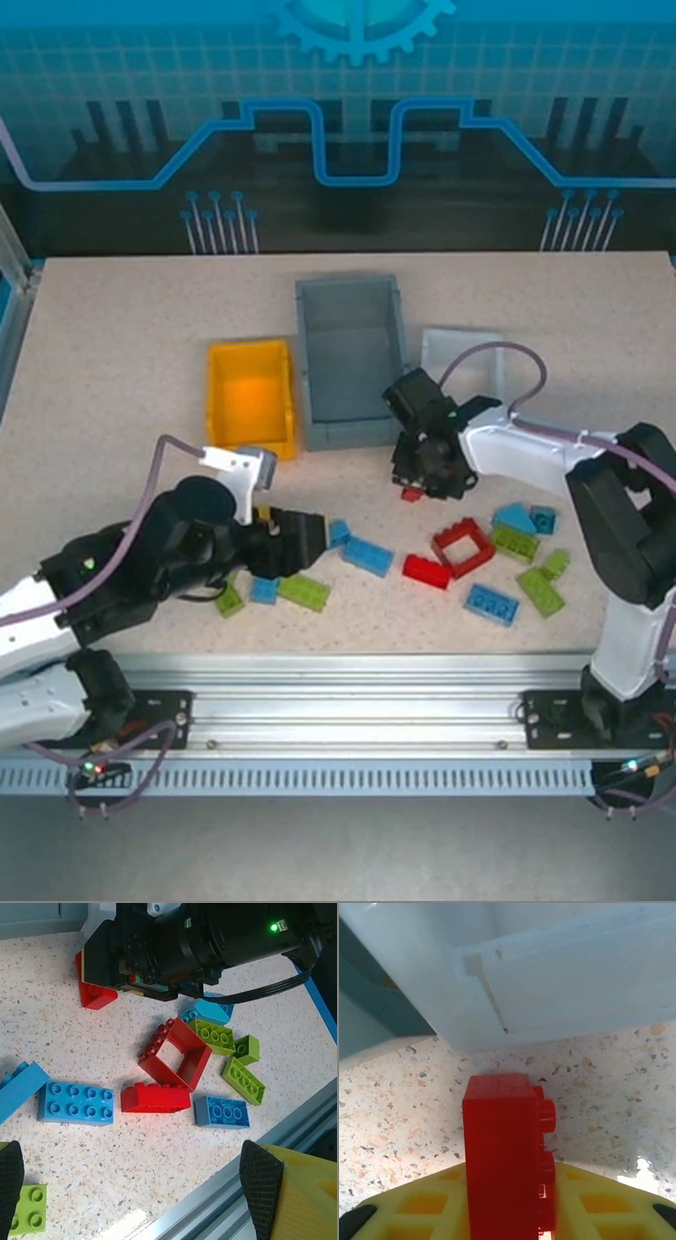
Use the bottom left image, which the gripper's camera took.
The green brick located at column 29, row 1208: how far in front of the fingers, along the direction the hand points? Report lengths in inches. 3.1 inches
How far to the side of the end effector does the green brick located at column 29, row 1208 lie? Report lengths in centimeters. left: 7.3 centimeters
